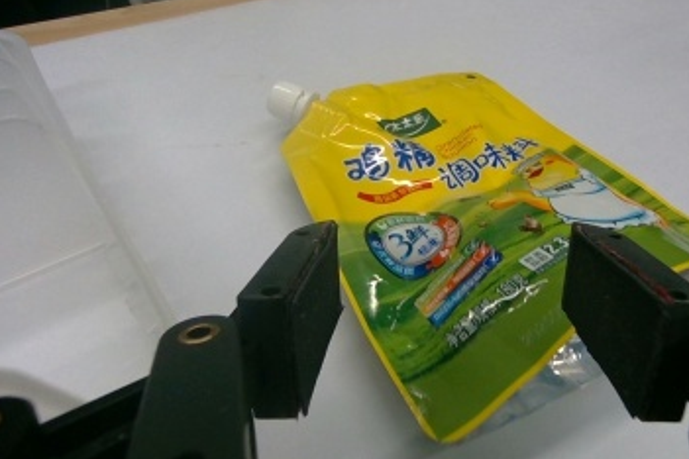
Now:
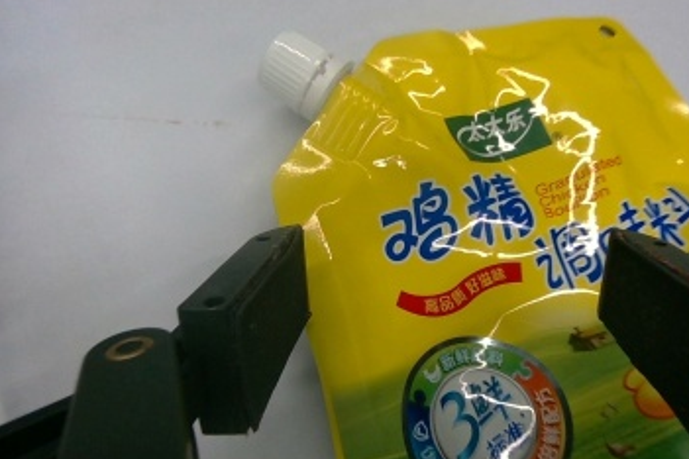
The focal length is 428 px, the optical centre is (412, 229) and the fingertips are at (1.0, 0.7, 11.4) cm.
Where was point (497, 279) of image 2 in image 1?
[417, 187]
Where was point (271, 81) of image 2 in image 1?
[274, 106]
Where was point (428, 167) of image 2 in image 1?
[369, 139]
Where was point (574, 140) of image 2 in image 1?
[455, 123]
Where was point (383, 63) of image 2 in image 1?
[338, 98]
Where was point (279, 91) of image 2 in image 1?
[279, 109]
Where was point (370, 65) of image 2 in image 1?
[330, 99]
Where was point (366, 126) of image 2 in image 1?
[330, 121]
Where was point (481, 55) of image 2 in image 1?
[395, 93]
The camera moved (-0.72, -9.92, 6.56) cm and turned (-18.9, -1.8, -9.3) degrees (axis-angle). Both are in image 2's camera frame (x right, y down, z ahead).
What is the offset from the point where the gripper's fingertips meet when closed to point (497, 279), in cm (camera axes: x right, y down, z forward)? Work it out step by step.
Same point in image 1: (417, 187)
Lens distortion: small
With the camera's turn undone = (417, 187) rotated by (18.9, 1.8, 9.3) degrees = (451, 37)
Shift in y = 37 - 279 = -242 px
Pixels from centre = 37 - 229 = -192 px
Depth = (focal length * move down - pixels from centre * move ahead) / shift = (428 * (-9.92) - (-192) * 6.56) / (-242) = (-4245.76 - (-1259.52)) / (-242) = -2986.24 / (-242) = 12.3 cm
Right of the camera = (x - centre x) * depth / focal length = (497 - 412) * 12.3 / 428 = 2.4 cm
Down from the camera = (y - centre y) * depth / focal length = (279 - 229) * 12.3 / 428 = 1.4 cm
From the fingertips = (right, down, depth) - fingertips = (2.4, 1.4, 12.3) - (1.0, 0.7, 11.4) = (1.4, 0.7, 0.9) cm
If I closed now, would that point be between the fingertips? maybe
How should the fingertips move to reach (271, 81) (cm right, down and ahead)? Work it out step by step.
Same point in image 1: (274, 106)
Lens distortion: small
With the camera's turn undone = (274, 106) rotated by (18.9, 1.8, 9.3) degrees = (303, -92)
Shift in y = -92 - 81 = -173 px
Pixels from centre = -92 - 229 = -321 px
Depth = (focal length * move down - pixels from centre * move ahead) / shift = (428 * (-9.92) - (-321) * 6.56) / (-173) = (-4245.76 - (-2105.76)) / (-173) = -2140 / (-173) = 12.4 cm
Right of the camera = (x - centre x) * depth / focal length = (271 - 412) * 12.4 / 428 = -4.1 cm
Down from the camera = (y - centre y) * depth / focal length = (81 - 229) * 12.4 / 428 = -4.3 cm
From the fingertips = (right, down, depth) - fingertips = (-4.1, -4.3, 12.4) - (1.0, 0.7, 11.4) = (-5.1, -5.0, 1.0) cm
If I closed now, would that point be between the fingertips? no
